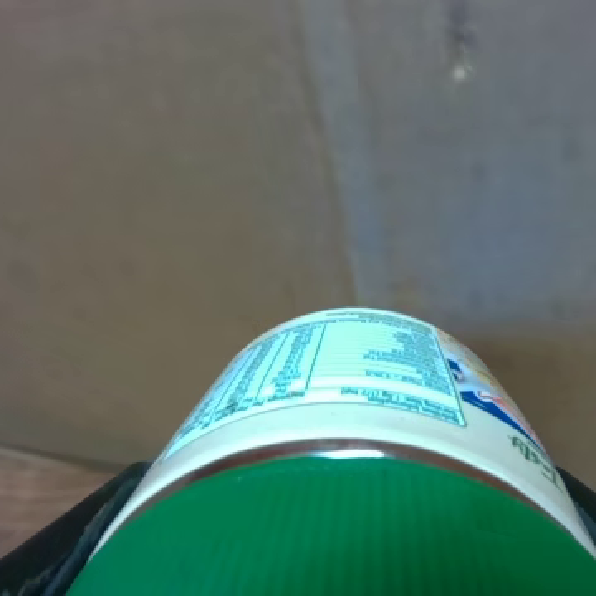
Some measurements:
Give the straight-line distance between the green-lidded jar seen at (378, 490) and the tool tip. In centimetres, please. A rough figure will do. 4cm
